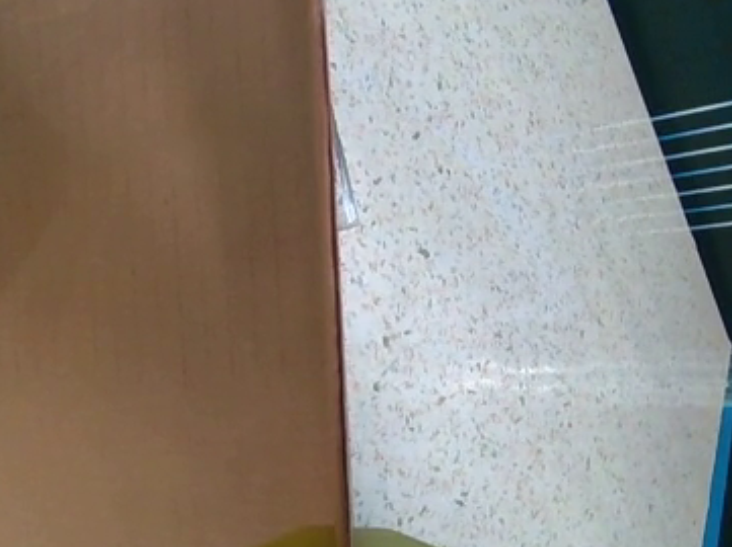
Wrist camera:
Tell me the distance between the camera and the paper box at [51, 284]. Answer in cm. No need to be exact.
15
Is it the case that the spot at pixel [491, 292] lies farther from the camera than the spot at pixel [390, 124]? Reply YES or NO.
YES
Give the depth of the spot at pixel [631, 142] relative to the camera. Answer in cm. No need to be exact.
53
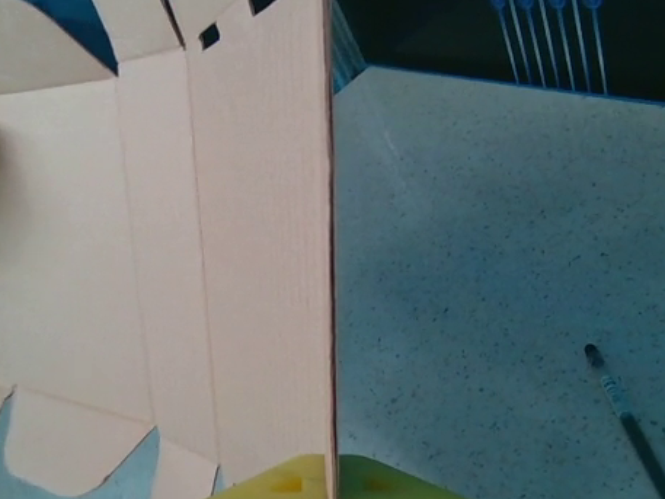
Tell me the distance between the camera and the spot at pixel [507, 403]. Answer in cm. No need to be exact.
36
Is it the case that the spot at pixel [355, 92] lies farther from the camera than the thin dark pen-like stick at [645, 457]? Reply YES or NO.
YES
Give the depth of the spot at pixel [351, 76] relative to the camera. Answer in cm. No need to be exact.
88
